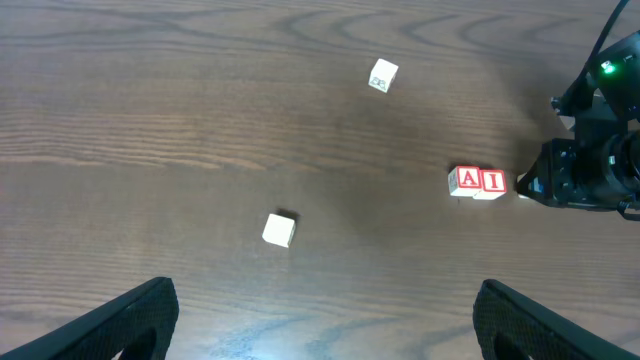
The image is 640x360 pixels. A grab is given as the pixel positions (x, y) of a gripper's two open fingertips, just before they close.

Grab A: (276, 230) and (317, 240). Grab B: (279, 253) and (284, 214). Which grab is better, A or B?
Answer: B

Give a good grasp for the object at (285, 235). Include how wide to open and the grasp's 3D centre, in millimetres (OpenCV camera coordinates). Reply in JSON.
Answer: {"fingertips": [[261, 226], [301, 239]], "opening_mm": 53, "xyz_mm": [-52, 65, 404]}

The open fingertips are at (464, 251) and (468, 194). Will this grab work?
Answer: No

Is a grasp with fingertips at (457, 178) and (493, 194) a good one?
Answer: No

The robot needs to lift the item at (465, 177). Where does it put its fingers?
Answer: [[468, 212], [473, 160]]

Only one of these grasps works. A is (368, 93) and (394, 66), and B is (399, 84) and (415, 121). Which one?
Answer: A

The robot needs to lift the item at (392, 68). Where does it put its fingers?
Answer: [[366, 73], [397, 87]]

